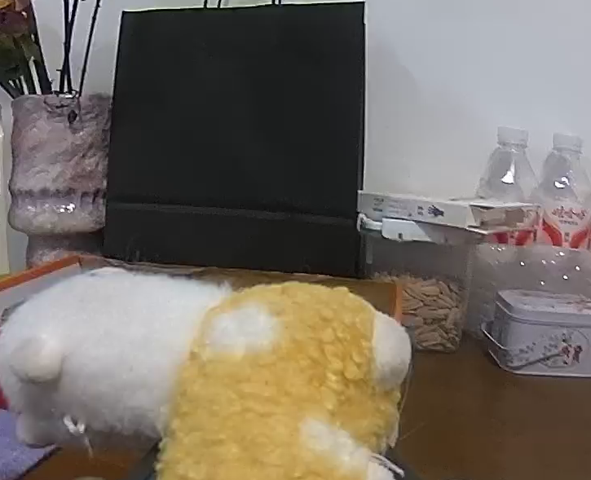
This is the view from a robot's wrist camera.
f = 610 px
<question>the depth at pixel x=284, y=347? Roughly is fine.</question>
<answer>It's 13 centimeters away.</answer>
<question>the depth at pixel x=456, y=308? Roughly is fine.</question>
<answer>It's 57 centimeters away.</answer>
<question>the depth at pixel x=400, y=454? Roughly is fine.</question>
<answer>It's 37 centimeters away.</answer>
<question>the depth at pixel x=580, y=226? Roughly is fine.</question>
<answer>It's 59 centimeters away.</answer>
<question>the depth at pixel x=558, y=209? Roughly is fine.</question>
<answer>It's 59 centimeters away.</answer>
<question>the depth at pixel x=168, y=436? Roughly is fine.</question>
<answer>It's 12 centimeters away.</answer>
